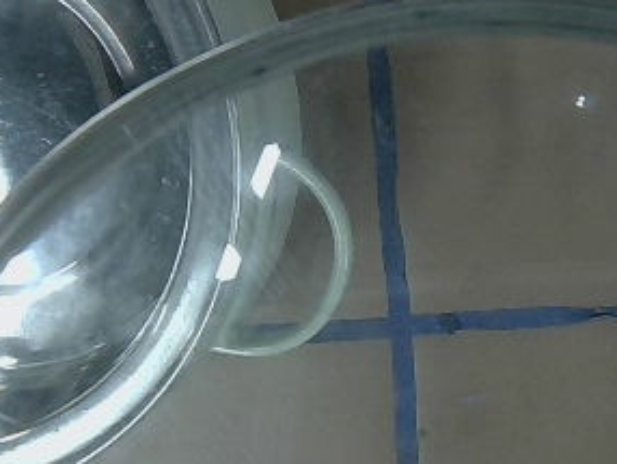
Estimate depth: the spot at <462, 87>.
433 mm
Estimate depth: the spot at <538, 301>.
445 mm
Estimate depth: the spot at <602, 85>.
426 mm
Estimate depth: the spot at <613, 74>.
424 mm
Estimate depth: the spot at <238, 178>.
320 mm
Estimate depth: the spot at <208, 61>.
198 mm
